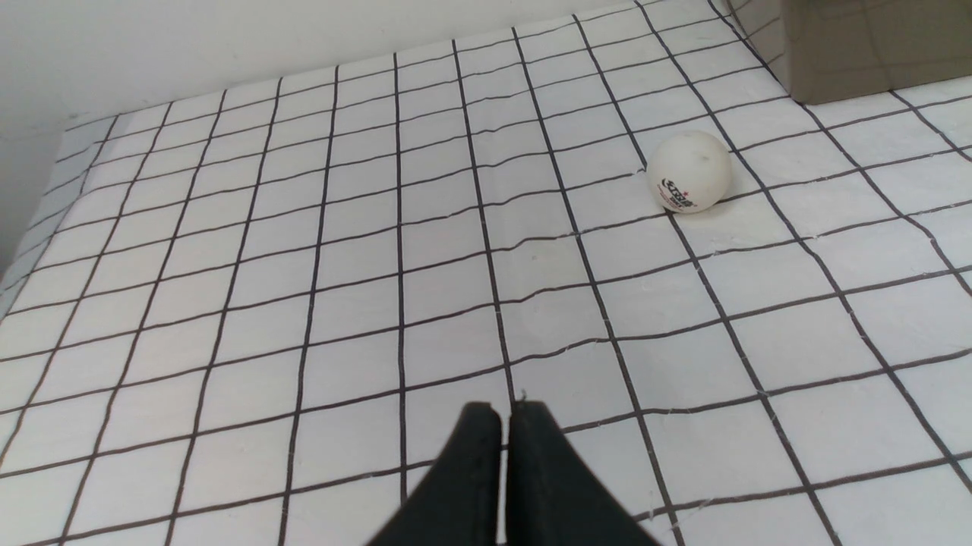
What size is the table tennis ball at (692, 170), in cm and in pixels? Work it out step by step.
Actual size ≈ 3.8 cm
Endpoints: (652, 188), (728, 156)
Size in the image = √((728 - 652)² + (188 - 156)²) = 82 px
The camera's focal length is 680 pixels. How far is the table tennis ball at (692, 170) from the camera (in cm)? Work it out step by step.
Depth = focal length × actual size / size in the image = 680 × 3.8 / 82 = 31.5 cm
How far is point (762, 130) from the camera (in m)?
0.379
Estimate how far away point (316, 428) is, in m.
0.286
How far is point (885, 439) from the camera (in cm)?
23.8
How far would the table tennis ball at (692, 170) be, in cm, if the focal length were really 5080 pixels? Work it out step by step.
Depth = focal length × actual size / size in the image = 5080 × 3.8 / 82 = 235.4 cm
